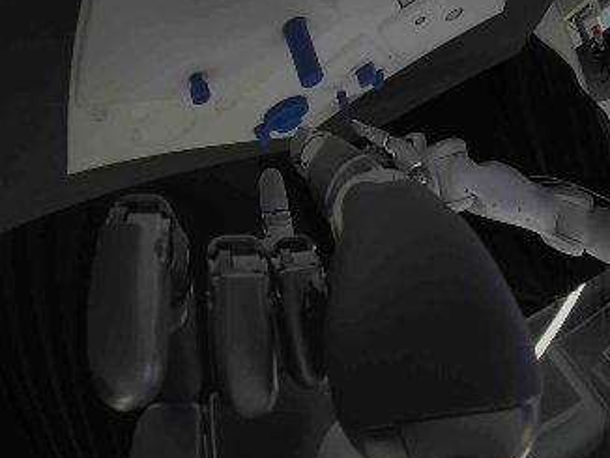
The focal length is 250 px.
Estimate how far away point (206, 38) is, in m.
0.12
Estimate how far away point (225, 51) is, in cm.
14.1
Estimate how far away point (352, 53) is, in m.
0.25
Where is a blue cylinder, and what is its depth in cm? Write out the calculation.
Pixel: (296, 32)
Endpoints: (292, 21), (314, 84)
Size in the image = sqrt((314 - 292)^2 + (84 - 21)^2) = 67 px
Actual size ≈ 3.9 cm
Depth = focal length * actual size / size in the image = 250 * 3.9 / 67 = 14.6 cm
